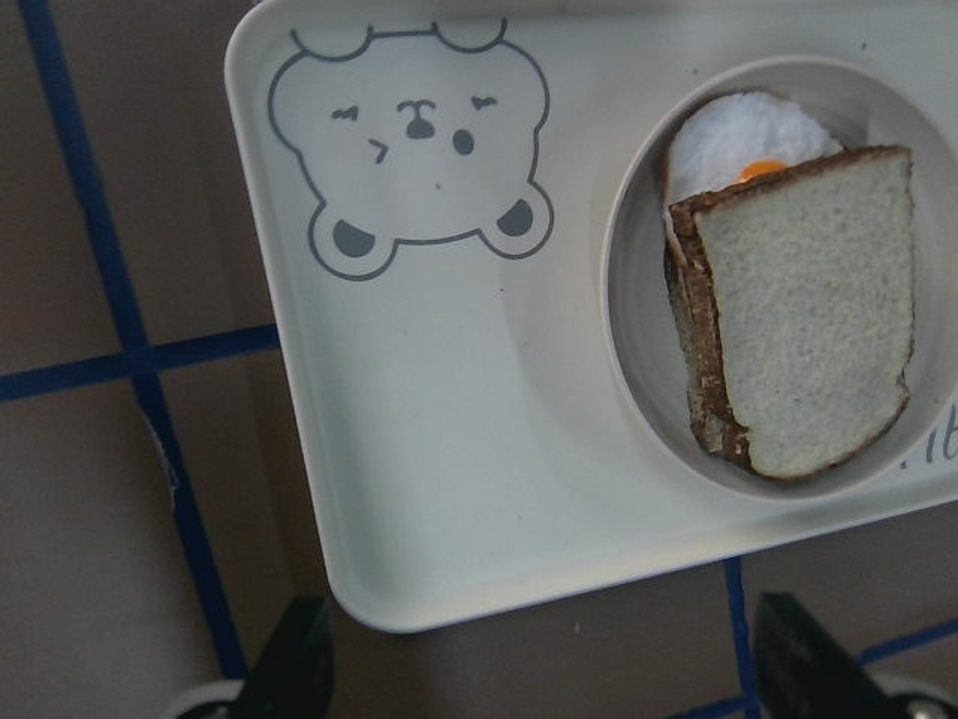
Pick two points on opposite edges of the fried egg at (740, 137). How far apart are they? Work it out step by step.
Physical span ≈ 3.0 cm
Endpoints: (727, 94), (750, 166)
Apparent span = sqrt((750 - 727)^2 + (166 - 94)^2) = 76 px
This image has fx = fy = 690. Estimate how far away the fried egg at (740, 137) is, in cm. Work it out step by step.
Depth = focal length * physical span / apparent span = 690 * 3.0 / 76 = 27.2 cm
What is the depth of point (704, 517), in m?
0.325
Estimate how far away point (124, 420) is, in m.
0.279
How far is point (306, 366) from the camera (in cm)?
28.0
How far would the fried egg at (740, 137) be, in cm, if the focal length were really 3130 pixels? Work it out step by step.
Depth = focal length * physical span / apparent span = 3130 * 3.0 / 76 = 123.6 cm
